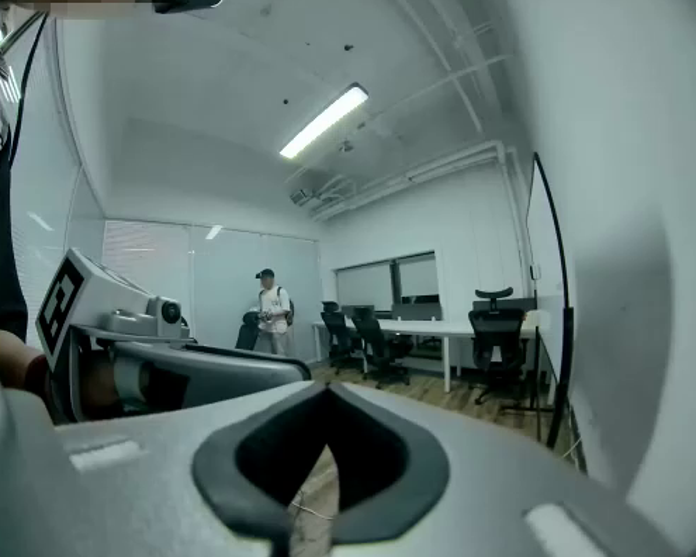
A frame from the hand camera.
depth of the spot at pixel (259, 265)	11.1 feet
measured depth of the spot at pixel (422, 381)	8.8 feet
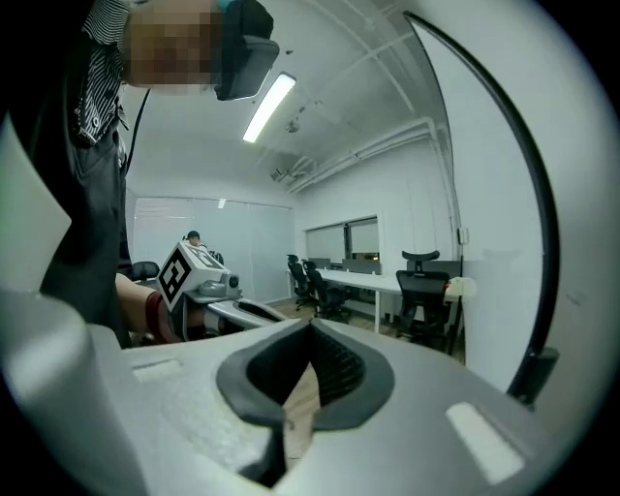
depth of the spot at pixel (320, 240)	12.4 feet
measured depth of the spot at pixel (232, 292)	0.7 feet
